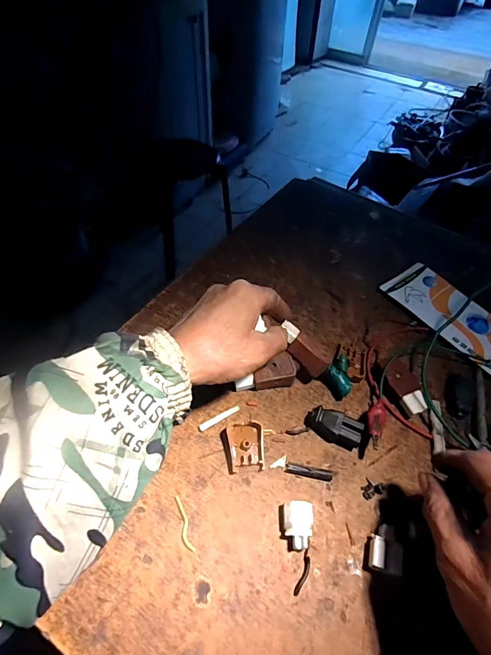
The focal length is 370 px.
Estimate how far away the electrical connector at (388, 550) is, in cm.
27.8
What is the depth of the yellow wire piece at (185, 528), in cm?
28.1
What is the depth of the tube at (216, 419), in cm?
33.7
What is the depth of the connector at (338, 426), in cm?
33.4
